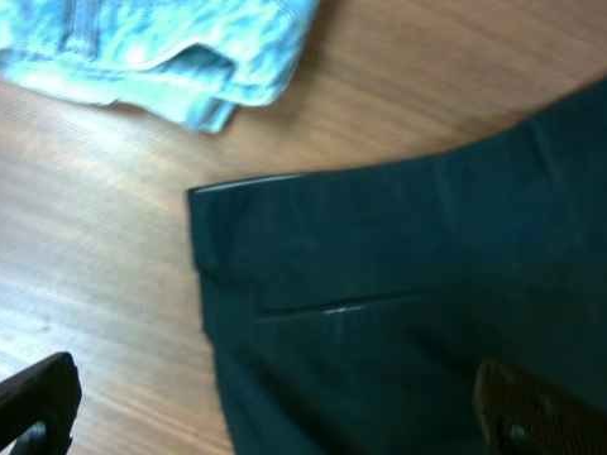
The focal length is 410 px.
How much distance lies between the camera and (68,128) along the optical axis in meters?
0.261

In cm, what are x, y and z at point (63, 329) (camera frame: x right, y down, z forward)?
(-16.8, 7.1, 27.6)

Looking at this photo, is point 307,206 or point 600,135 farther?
point 600,135

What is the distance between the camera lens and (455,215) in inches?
11.93

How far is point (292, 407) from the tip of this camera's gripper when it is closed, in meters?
0.232

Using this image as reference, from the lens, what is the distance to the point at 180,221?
278 mm

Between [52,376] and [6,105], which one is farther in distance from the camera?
[6,105]

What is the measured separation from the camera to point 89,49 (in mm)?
220

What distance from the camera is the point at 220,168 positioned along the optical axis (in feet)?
0.909

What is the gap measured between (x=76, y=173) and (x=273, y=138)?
134 millimetres

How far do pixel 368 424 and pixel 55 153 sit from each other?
0.297 meters

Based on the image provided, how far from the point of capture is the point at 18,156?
10.18 inches

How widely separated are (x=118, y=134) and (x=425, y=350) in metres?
0.269

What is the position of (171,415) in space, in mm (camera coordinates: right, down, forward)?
(-97, 138, 294)

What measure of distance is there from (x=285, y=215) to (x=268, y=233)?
17 mm

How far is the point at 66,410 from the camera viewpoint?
0.087 meters

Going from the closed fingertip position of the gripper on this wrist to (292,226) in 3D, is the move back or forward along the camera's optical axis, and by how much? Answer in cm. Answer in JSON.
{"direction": "forward", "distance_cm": 19.3}

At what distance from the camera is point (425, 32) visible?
285 millimetres

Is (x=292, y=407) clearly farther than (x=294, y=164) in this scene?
Yes

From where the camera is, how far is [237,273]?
287 mm

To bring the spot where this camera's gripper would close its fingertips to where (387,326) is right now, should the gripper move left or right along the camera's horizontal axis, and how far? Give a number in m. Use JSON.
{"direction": "right", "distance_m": 0.068}

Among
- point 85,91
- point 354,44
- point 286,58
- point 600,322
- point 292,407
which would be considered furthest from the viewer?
point 600,322

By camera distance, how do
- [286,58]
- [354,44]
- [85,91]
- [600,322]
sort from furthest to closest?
[600,322] > [354,44] > [85,91] > [286,58]

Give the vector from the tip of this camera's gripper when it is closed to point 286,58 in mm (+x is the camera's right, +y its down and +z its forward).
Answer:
(-3, -123, 121)

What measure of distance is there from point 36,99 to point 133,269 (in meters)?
0.128

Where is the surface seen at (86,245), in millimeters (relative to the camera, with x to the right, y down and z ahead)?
(-148, 13, 271)

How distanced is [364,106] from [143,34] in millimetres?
147
